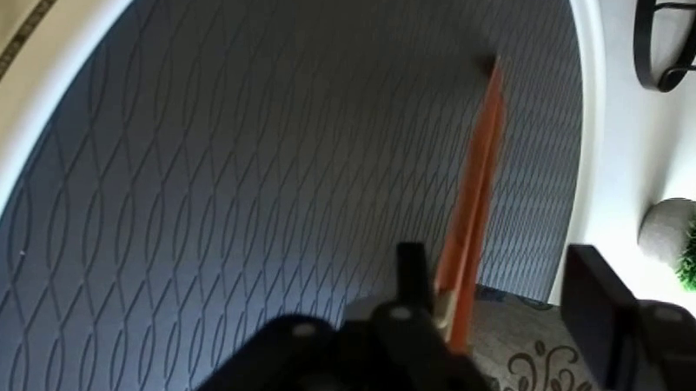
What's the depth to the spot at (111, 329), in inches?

about 8.2 inches

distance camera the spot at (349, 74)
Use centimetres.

about 25.8 centimetres

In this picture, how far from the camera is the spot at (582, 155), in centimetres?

about 45.3 centimetres

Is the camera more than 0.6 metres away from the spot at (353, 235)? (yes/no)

no

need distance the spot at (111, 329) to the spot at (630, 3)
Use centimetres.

about 46.4 centimetres

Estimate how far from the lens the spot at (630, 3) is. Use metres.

about 0.501 metres

